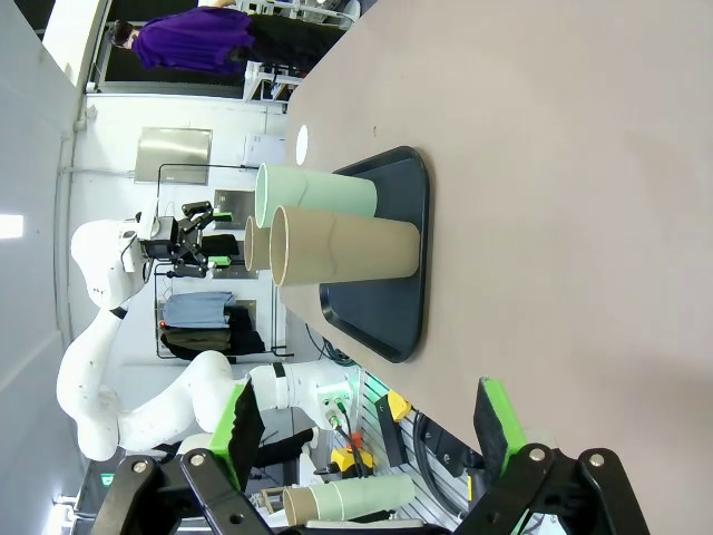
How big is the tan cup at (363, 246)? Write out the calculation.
Actual size ≈ 16.9 cm
Edges: (270, 246), (419, 246)
Size in the image = 419 − 270 = 149 px
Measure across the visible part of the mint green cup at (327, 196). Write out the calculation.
Actual size ≈ 17.0 cm
Edges: (255, 196), (377, 196)
Size in the image = 377 − 255 = 122 px
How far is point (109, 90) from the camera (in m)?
3.51
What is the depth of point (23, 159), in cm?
234.4
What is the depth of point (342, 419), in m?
0.95
